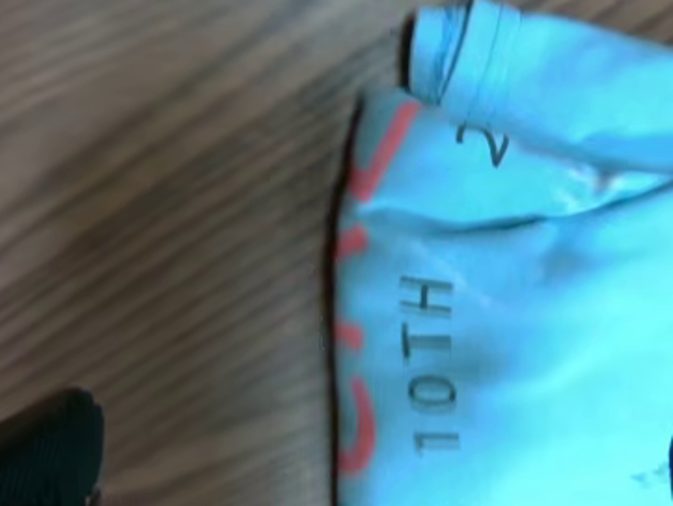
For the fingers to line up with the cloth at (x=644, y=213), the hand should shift 8 centimetres to the right.
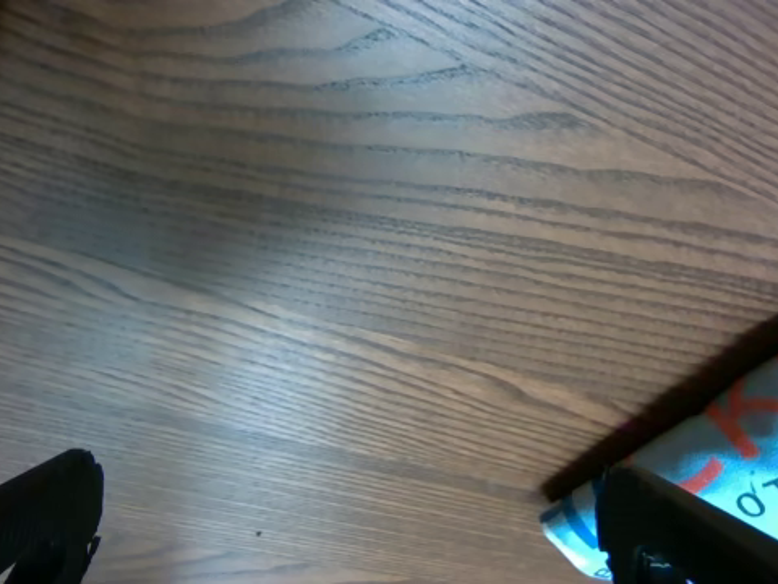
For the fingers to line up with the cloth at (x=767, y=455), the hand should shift 20 centimetres to the right.
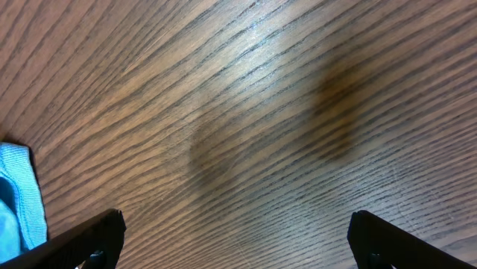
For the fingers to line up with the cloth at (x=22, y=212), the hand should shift 17 centimetres to the left.
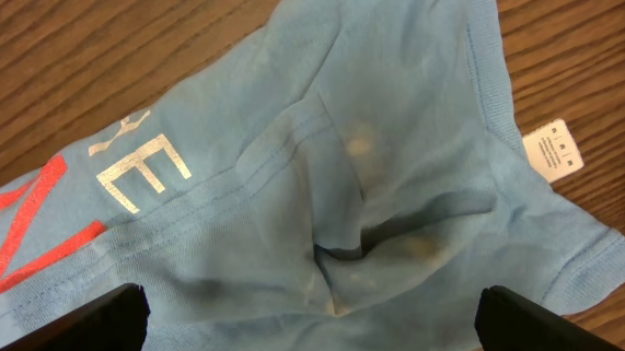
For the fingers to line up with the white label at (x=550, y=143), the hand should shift 11 centimetres to the right.
